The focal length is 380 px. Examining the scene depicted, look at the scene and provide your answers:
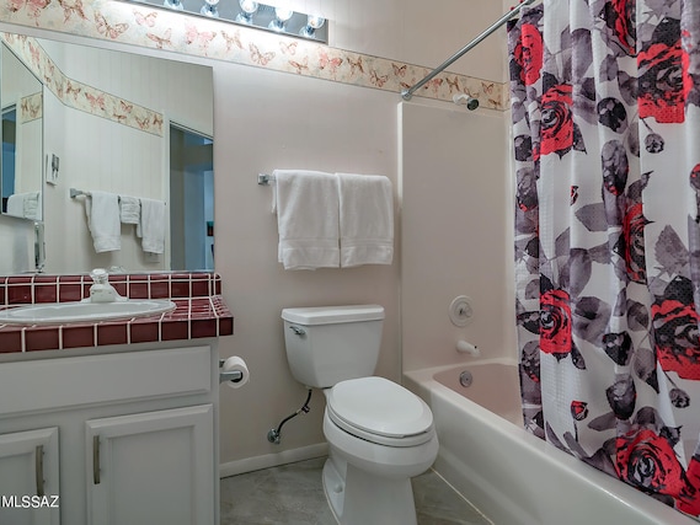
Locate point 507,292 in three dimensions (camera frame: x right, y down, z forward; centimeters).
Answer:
(92, 17, 226)

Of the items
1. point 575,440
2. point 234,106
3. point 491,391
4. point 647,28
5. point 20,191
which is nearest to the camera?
point 647,28

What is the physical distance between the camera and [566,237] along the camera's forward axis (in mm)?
1094

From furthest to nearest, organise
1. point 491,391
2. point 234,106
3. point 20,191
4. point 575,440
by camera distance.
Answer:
point 491,391 > point 234,106 > point 20,191 > point 575,440

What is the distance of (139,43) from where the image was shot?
1.56 metres

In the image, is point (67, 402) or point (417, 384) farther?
point (417, 384)

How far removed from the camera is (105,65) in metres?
1.49

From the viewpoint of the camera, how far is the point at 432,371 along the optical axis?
2.02m

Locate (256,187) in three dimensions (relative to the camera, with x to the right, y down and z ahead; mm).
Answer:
(-425, -341, 1739)

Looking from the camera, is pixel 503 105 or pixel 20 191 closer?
pixel 20 191

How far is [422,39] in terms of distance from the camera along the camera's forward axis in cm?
208

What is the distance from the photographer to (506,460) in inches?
52.2

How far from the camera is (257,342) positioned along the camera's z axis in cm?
176

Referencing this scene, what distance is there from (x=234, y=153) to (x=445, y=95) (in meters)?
1.21

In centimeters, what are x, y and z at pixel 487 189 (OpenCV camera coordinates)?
(79, -42, 221)

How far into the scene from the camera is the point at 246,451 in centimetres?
175

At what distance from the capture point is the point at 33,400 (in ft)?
2.93

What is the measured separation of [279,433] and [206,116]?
1.47 metres

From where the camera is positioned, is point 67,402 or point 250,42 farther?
point 250,42

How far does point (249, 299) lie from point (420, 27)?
66.6 inches

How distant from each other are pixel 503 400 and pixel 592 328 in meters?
1.27

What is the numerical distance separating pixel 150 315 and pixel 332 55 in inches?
58.4

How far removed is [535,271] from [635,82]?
56 cm
